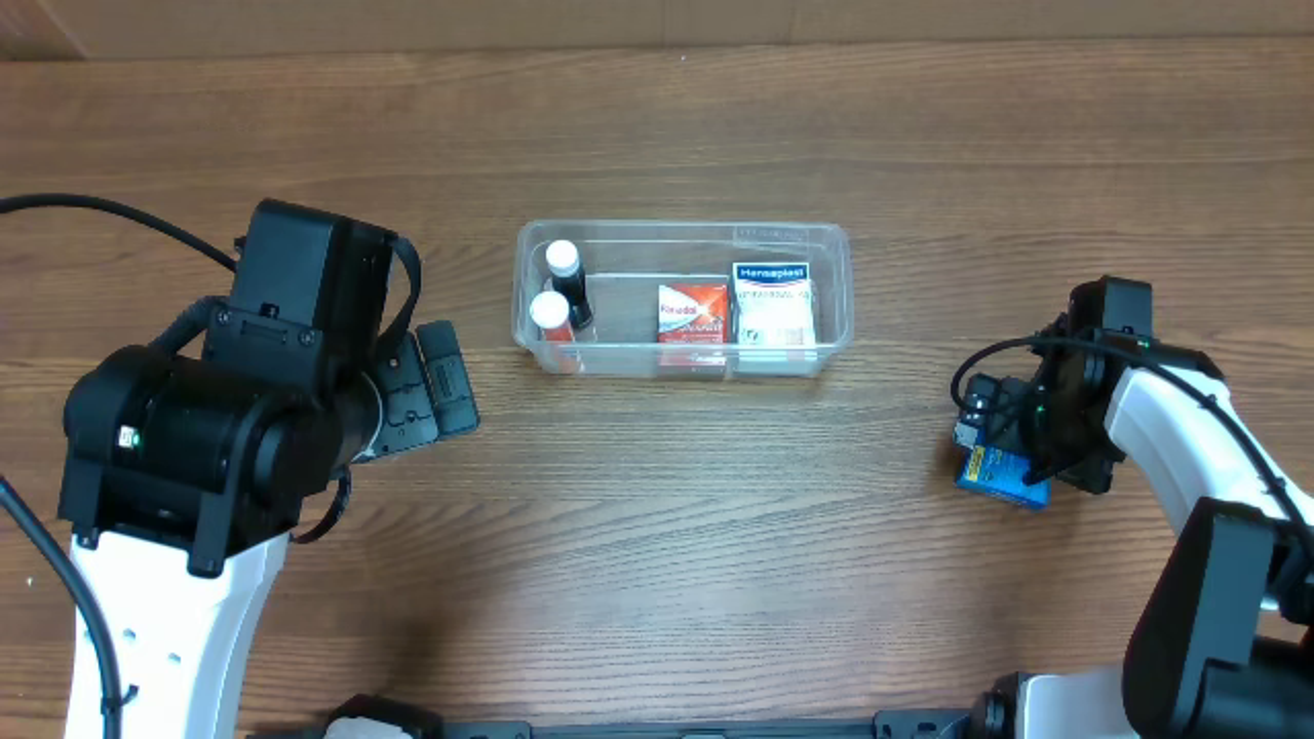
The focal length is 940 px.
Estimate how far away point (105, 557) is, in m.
0.34
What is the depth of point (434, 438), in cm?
52.2
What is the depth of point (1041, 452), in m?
0.79
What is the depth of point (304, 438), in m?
0.36
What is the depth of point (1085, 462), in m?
0.80
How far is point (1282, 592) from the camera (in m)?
0.48
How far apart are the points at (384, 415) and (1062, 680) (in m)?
0.48
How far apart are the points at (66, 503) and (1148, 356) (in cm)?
61.9
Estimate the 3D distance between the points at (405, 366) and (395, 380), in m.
0.01
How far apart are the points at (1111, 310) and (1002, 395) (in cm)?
13.3
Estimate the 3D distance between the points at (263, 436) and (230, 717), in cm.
12.8
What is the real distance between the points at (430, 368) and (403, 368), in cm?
2.3
